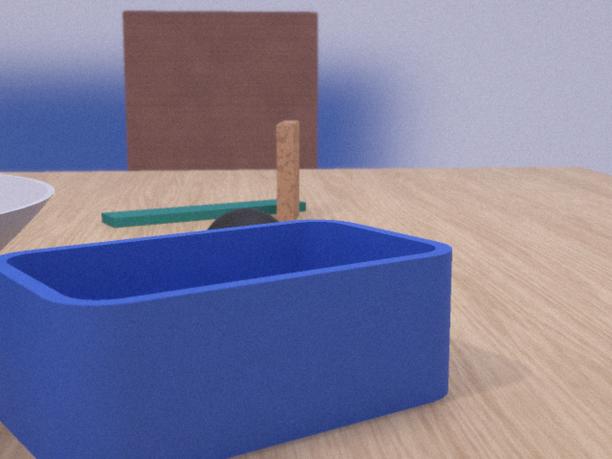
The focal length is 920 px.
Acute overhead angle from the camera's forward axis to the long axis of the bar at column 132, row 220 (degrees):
60
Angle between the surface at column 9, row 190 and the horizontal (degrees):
50
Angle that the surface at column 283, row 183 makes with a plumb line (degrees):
0
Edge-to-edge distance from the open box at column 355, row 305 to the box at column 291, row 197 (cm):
26.8
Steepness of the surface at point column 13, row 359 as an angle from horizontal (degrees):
90
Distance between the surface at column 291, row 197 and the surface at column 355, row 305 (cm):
35.6
